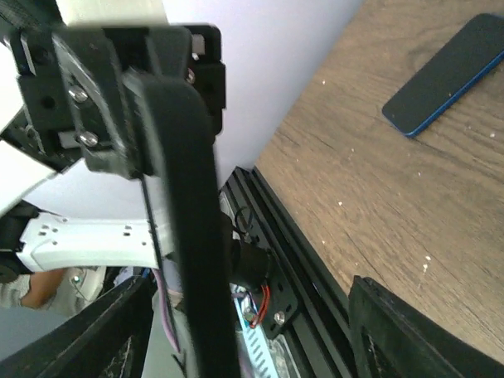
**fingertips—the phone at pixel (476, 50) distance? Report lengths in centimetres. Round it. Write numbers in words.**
Thirty-nine centimetres.

